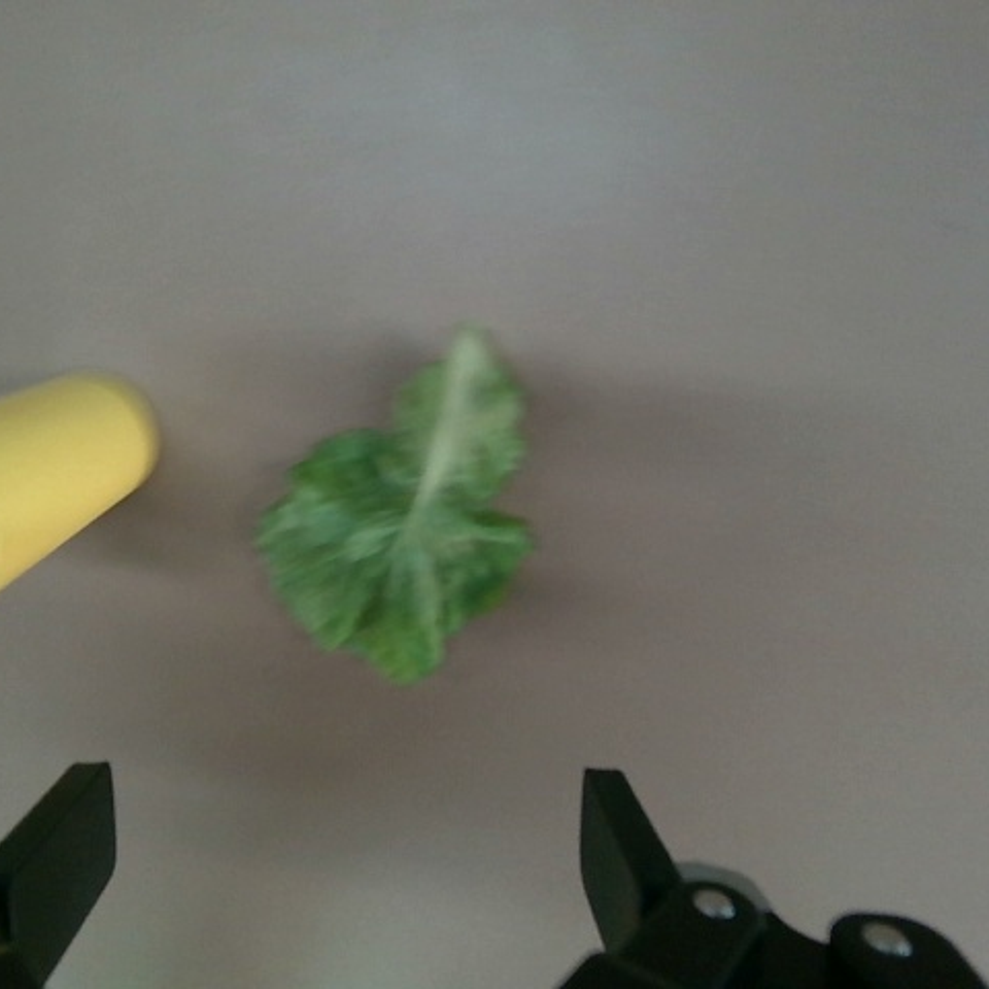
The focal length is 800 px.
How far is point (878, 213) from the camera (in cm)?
31.4
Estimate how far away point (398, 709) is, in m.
0.41
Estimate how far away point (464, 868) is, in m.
0.43
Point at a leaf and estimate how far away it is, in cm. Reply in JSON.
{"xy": [386, 547], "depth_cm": 35.3}
